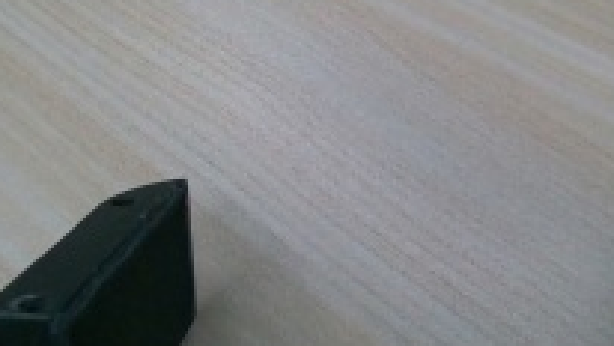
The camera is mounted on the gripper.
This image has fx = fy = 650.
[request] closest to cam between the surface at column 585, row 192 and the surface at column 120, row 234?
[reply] The surface at column 120, row 234, by the look of it.
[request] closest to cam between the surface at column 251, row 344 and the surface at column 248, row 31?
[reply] The surface at column 251, row 344, by the look of it.
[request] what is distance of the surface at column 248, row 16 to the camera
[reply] Somewhere near 0.138 m.
